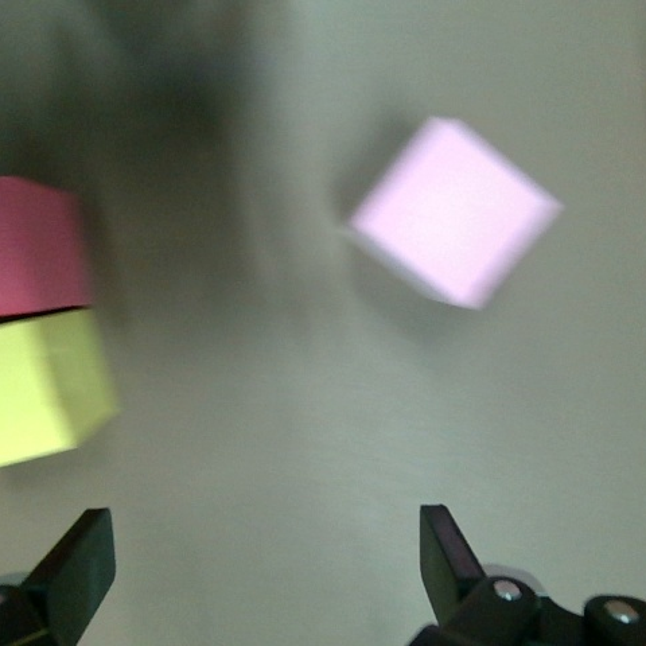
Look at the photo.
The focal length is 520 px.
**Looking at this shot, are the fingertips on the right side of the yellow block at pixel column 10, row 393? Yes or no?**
Yes

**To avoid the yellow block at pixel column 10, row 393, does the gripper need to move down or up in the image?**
down

